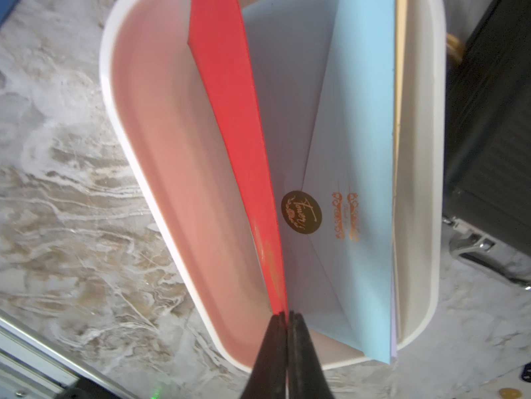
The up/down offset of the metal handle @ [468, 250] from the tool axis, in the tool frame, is 3.8cm down.
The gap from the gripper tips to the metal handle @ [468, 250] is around 18.9cm.
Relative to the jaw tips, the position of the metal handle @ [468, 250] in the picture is higher.
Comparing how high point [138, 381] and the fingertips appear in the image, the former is lower.
